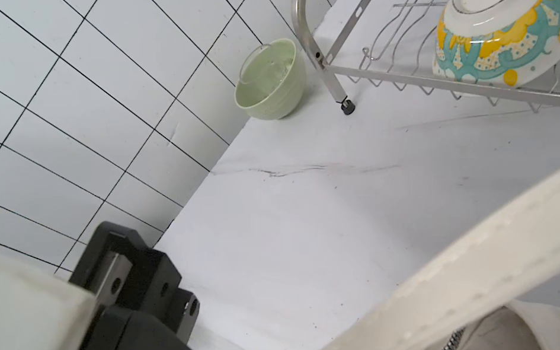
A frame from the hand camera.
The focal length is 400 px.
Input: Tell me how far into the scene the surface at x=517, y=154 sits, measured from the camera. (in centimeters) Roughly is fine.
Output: approximately 38 cm
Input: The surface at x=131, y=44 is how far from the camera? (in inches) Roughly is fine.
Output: approximately 24 in
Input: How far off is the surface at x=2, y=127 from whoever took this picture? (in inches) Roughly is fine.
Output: approximately 22 in
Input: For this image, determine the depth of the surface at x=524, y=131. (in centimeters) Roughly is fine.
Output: approximately 38 cm
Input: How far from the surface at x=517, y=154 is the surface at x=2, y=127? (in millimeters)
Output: approximately 628 mm
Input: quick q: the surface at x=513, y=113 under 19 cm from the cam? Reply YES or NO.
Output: NO
